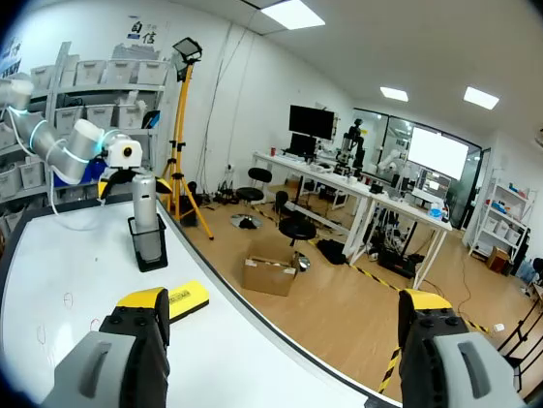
Please identify which of the probe @ (x=144, y=201) and the point at (x=276, y=163) is nearest the camera.
(1) the probe @ (x=144, y=201)
(2) the point at (x=276, y=163)
1
In this picture, how far from the camera is the eraser @ (x=187, y=299)?
(1) 1.0 feet
(2) 1.6 feet
1
Tell me the distance from the camera to the point at (x=249, y=120).
(1) 4.6 feet
(2) 9.8 feet
(3) 43.6 feet
(4) 20.7 feet
2
Range to the point at (x=355, y=42)?
(1) 21.5 feet
(2) 12.2 feet
(3) 3.9 feet
(4) 6.9 feet
4
Kindly provide the distance between the point at (x=147, y=84) and the probe @ (x=144, y=201).
(1) 5.6 feet
(2) 9.8 feet
(3) 3.2 feet
1
From the camera, how far is the point at (x=147, y=84)?
(1) 2.2 feet
(2) 4.4 feet
(3) 0.6 feet
(4) 1.1 feet
2
